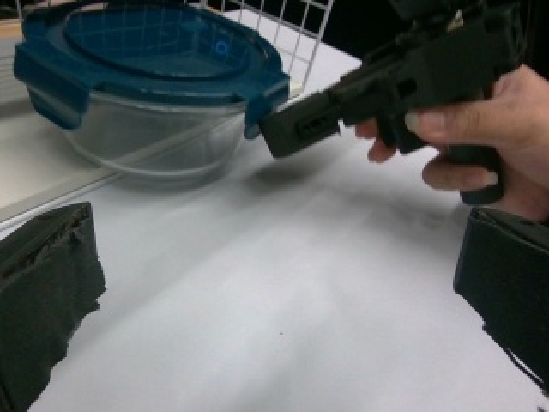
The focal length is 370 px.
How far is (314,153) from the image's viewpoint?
320 millimetres

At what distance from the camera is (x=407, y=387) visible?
0.183m

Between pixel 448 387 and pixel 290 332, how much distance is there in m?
0.081

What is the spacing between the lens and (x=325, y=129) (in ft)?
0.687

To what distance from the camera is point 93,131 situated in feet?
0.646

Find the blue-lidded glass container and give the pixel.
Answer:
(153,84)

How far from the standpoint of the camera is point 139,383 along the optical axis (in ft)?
0.490

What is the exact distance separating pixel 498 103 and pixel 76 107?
0.214 m

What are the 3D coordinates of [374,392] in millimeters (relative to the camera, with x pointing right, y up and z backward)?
(46, -86, -177)

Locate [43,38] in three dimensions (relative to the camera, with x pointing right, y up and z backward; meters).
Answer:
(-0.125, 0.091, -0.190)

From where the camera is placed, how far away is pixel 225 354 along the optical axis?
0.169 meters

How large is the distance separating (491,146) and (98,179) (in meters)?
0.236

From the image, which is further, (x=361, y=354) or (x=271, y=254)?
(x=271, y=254)

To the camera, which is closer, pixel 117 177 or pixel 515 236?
pixel 515 236

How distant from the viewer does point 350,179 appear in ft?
0.999

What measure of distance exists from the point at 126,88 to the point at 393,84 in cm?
13.1

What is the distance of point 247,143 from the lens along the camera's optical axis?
0.305 meters

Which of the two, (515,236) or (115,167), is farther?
(115,167)
